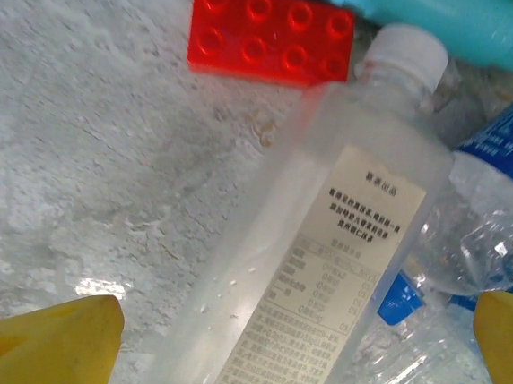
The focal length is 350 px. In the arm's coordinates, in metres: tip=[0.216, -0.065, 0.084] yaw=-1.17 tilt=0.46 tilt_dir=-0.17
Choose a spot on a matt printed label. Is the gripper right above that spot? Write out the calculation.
Matt printed label: pixel (290, 345)
Spot straight below the gripper: (284, 294)
Gap right in the image ≈ 0.002 m
Gap up in the image ≈ -0.017 m
Image right, in the arm's axes = (cos(yaw), sin(yaw)) = (cos(-1.17), sin(-1.17)) = (0.390, -0.921)
Image up, in the arm's axes = (-sin(yaw), cos(yaw)) = (0.921, 0.390)
Move = gap right * image right + gap up * image up = 0.002 * (0.390, -0.921) + (-0.017) * (0.921, 0.390) = (-0.015, -0.008) m
Goal = tip + move = (0.216, -0.065) + (-0.015, -0.008) = (0.201, -0.073) m
Distance to move = sqrt((-0.015)^2 + (-0.008)^2) = 0.017 m
Lined up (within 0.02 m)? 0.017 < 0.02, so yes
